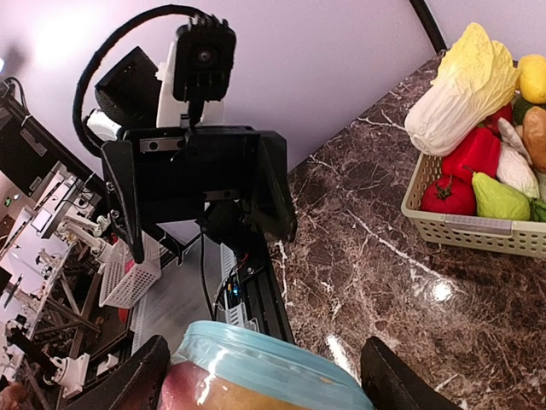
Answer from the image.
Q1. How far must I translate sideways so my jaws align with the pale cabbage at column 474, row 83? Reply in plain English.
A1. Compared with the fingertips, the pale cabbage at column 474, row 83 sits off to the side by 27.0 centimetres to the right.

Q2. How far in the gripper's pointing direction does the pale cabbage at column 474, row 83 lie beyond the fingertips? Reply in plain English.
A2. Looking down the gripper's axis, the fingertips are behind the pale cabbage at column 474, row 83 by 26.8 centimetres.

Q3. Tell me how much farther the gripper must advance to line up with the beige basket at column 493, row 230. Reply in plain English.
A3. In the gripper's forward direction, the gap from the tips to the beige basket at column 493, row 230 measures 14.5 centimetres.

Q4. Relative to the gripper, is the green fruit at column 499, row 201 on the left? Write 1 for yes and 0 for no.
A4. 0

Q5. The beige basket at column 493, row 230 - right of the hand or not? Write 1 for yes and 0 for no.
A5. 1

Q6. How much approach distance remains between the fingertips and the green fruit at column 499, row 201? Reply in plain English.
A6. In the gripper's forward direction, the gap from the tips to the green fruit at column 499, row 201 measures 17.2 centimetres.

Q7. In the wrist-mounted camera's picture, how far above or below the tool's aim does the pale cabbage at column 474, row 83 appear? Reply in plain English.
A7. The up/down offset of the pale cabbage at column 474, row 83 from the tool axis, in the gripper frame, is 10.6 centimetres up.

